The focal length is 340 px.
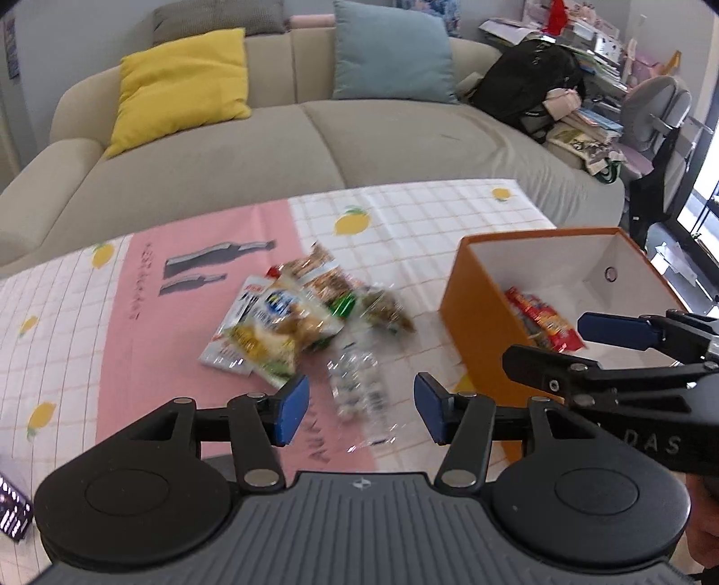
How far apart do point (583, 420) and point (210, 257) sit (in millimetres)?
479

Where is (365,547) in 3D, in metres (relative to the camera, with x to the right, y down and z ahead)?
(0.001, 0.040, 0.043)

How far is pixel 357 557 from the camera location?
0.041 metres

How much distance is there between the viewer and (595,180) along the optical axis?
0.834 meters

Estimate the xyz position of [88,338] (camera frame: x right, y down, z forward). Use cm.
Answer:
(-37.0, 5.1, 34.2)

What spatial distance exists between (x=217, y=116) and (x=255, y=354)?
78.5cm

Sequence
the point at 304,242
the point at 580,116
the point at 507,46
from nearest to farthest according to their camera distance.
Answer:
1. the point at 304,242
2. the point at 580,116
3. the point at 507,46

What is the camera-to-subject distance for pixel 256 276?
16.75 inches

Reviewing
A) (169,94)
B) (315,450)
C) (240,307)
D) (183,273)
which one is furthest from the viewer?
(169,94)

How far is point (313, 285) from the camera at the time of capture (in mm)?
371

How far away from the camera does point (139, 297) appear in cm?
39.4

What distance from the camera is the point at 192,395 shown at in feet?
1.024

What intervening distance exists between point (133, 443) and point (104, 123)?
129.8 cm

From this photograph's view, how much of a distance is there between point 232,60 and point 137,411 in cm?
101.6

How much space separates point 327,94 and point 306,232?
0.822 m

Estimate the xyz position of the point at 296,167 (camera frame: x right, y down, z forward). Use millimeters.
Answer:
(-133, -274, 644)

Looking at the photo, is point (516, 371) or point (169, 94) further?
point (169, 94)

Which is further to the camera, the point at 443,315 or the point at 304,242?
the point at 304,242

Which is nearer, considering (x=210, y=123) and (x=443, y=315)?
(x=443, y=315)

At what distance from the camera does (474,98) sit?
3.367ft

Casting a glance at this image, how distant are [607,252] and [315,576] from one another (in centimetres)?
54.5

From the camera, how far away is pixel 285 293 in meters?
0.336

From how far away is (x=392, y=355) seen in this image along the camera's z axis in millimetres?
362
